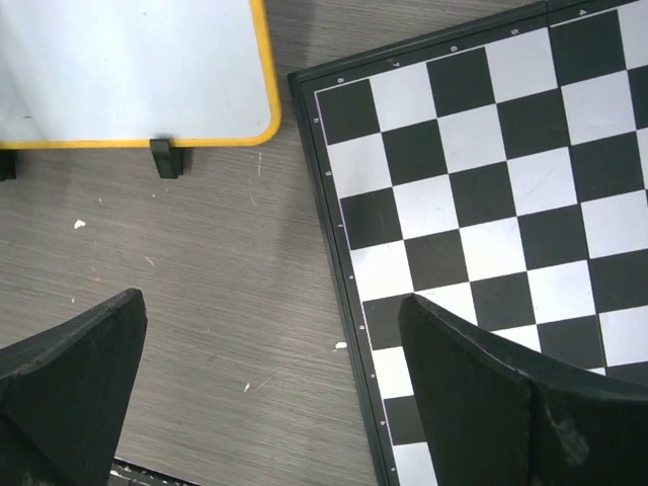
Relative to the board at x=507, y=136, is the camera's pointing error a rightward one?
no
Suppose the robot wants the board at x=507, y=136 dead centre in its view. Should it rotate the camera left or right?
right
